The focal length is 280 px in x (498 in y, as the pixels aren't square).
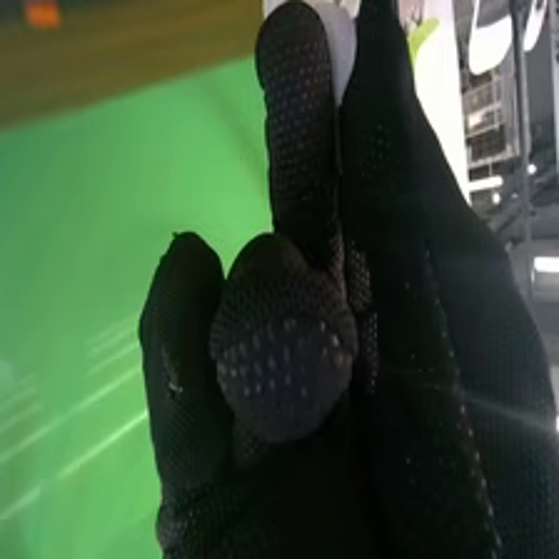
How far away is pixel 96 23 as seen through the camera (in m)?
0.214

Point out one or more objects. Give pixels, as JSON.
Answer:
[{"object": "white bloom", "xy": [340, 43]}]

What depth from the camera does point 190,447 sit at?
0.074 m
